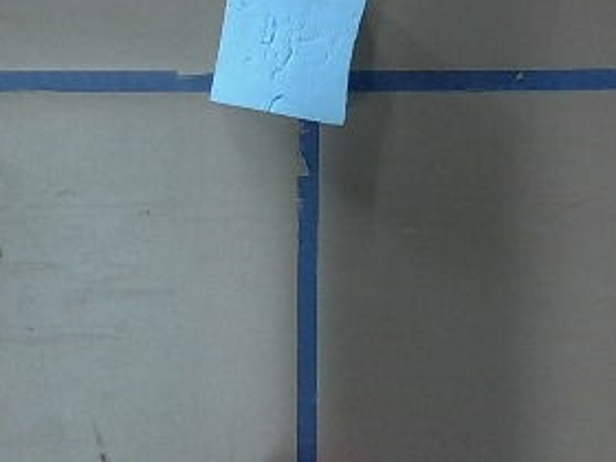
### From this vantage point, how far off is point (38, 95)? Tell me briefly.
Its depth is about 49 centimeters.

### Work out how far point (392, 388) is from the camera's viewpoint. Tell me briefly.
I'd say 53 centimeters.

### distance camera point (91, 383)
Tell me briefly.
I'd estimate 52 centimeters.

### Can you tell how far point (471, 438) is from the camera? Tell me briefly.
Approximately 54 centimeters.

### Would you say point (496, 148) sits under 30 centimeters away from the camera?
No

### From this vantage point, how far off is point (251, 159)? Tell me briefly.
Roughly 50 centimeters.

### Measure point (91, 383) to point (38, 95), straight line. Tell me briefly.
Somewhere around 15 centimeters.

